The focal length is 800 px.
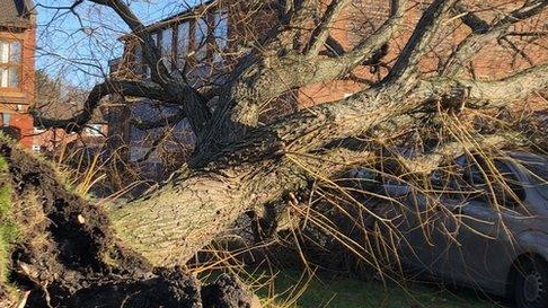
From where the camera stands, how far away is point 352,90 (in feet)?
39.4

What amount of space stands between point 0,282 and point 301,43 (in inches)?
241

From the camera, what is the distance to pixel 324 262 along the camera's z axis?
32.4 feet

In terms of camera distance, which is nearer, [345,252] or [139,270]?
[139,270]

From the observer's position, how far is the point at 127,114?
1109cm

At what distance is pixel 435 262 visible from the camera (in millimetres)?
9558

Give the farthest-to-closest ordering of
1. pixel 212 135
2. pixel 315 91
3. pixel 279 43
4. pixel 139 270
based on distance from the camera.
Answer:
pixel 315 91, pixel 279 43, pixel 212 135, pixel 139 270

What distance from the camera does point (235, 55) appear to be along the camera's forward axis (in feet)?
33.3

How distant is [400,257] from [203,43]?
3.81 m

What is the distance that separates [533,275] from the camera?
338 inches

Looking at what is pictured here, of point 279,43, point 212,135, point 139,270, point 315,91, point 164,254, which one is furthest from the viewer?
point 315,91

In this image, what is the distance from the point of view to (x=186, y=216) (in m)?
6.59

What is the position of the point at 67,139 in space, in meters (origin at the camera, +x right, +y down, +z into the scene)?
(-2.88, -0.20, 11.16)

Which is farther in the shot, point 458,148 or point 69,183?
point 458,148

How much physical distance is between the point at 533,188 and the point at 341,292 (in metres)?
2.45

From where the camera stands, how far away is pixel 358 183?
8.28 metres

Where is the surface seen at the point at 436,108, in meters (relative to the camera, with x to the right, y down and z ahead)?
(1.54, -0.42, 7.63)

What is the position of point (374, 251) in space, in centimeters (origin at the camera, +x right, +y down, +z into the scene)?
(116, 111, 919)

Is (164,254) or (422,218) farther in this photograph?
(422,218)

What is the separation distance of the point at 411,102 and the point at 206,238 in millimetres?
2304

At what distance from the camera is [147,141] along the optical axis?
33.5 feet

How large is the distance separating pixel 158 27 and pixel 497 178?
5266 mm

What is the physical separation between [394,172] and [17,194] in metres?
4.37
